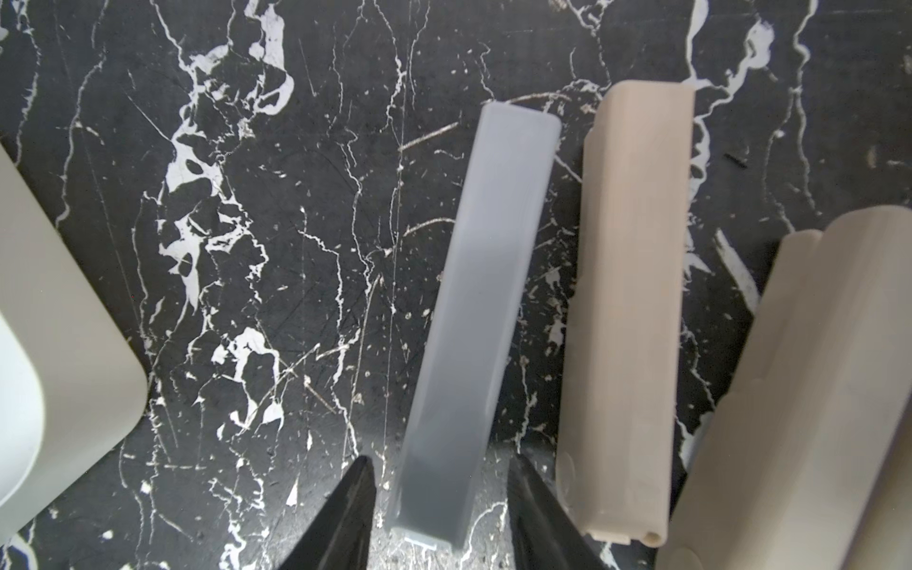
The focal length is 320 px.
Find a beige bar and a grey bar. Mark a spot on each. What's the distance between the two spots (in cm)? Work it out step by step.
Beige bar: pixel (615, 438), depth ≈ 9.9 cm
Grey bar: pixel (467, 349), depth ≈ 10.1 cm
Gap across the image ≈ 5.2 cm
Depth gap = 10.1 - 9.9 = 0.2 cm
Straight-line distance = √(gap across the image² + depth gap²) = √(5.2² + 0.2²) = 5.2 cm
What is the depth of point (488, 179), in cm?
10.4
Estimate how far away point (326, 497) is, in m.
0.133
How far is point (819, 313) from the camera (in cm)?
10.2
